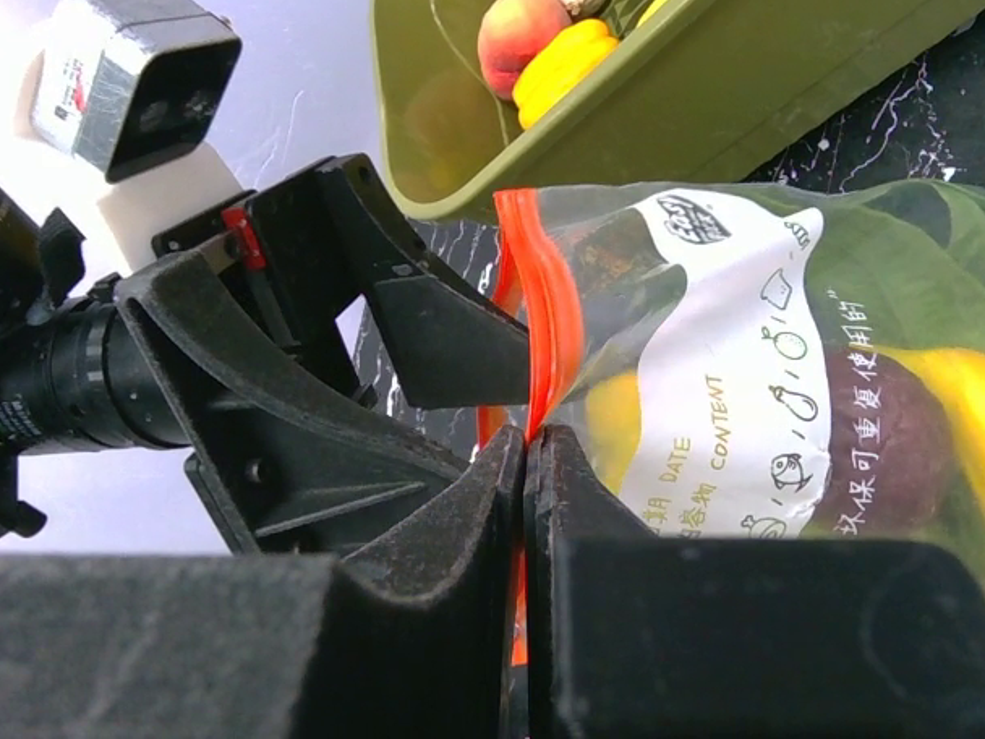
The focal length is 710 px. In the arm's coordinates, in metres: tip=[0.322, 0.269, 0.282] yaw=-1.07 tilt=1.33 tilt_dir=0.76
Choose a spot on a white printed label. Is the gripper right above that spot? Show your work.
White printed label: pixel (726, 475)
Where the gripper would land: (953, 521)
Error right in the picture ≈ 0.018 m, after correcting for the viewing angle (in raw pixels, the point is left of the landing spot)
Error up in the picture ≈ -0.005 m, after correcting for the viewing angle (in raw pixels, the point is above the landing spot)
Picture right, in the arm's axes = (cos(yaw), sin(yaw)) = (cos(-1.07), sin(-1.07)) = (0.480, -0.877)
Picture up, in the arm's axes = (-sin(yaw), cos(yaw)) = (0.877, 0.480)
Move = error right × picture right + error up × picture up = 0.018 × (0.480, -0.877) + (-0.005) × (0.877, 0.480) = (0.004, -0.018) m
Target = tip + move = (0.322, 0.269) + (0.004, -0.018) = (0.326, 0.251) m
Length of the move = √(0.004² + (-0.018)²) = 0.018 m
Lined up (within 0.02 m)? 0.018 < 0.02, so yes
